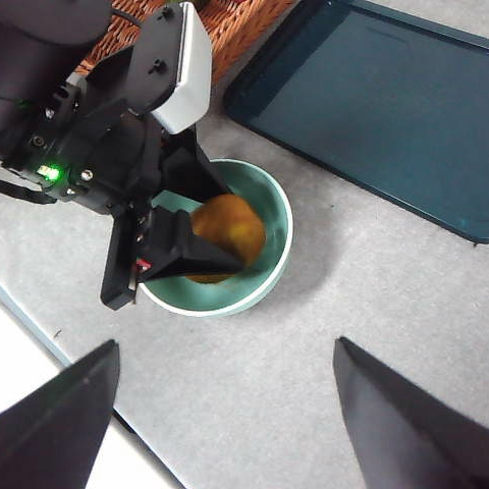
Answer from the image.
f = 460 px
If the hand keeps moving straight where it points, how far until the fingertips are level with the bowl located at column 276, row 218? Report lengths in cm. Roughly is fine. Write numbers in words.
Answer: twenty-two centimetres
Is the gripper lined up with the bowl located at column 276, row 218 to within 3 centimetres? Reply YES or NO.
Answer: NO
What lateral offset do the fingertips have to make up to be aligned with the dark plate located at column 391, row 113? Report lengths in cm. Roughly is fine. Write numbers in words.
Answer: fourteen centimetres to the right
tcp to the dark plate located at column 391, row 113 along the approach axis, how far
Report lengths in cm. Roughly is fine. Write numbers in words.
Answer: twenty-nine centimetres
